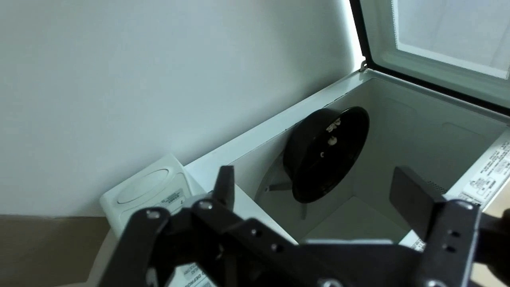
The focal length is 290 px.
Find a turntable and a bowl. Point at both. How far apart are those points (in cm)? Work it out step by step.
Turntable: at (275, 186), depth ≈ 52.1 cm
Bowl: at (329, 161), depth ≈ 54.7 cm
Gap across the image ≈ 11.2 cm
Depth gap = 54.7 - 52.1 = 2.6 cm
Distance = √(gap across the image² + depth gap²) = √(11.2² + 2.6²) = 11.5 cm
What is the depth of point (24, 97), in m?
0.269
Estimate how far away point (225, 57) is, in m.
0.387
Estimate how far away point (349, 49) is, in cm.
54.9
